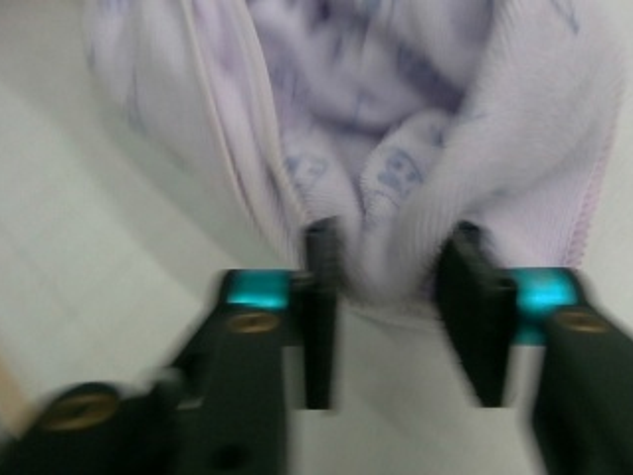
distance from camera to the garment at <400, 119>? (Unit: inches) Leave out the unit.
6.3
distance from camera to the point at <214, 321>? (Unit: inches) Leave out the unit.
2.8
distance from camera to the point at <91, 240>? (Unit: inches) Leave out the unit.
7.0
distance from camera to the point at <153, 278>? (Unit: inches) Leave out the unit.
6.5
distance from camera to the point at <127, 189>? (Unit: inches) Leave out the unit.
7.5
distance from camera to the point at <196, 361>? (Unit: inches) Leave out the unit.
2.5
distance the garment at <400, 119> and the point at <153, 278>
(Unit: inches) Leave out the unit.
4.3
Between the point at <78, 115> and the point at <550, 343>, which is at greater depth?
point at <78, 115>
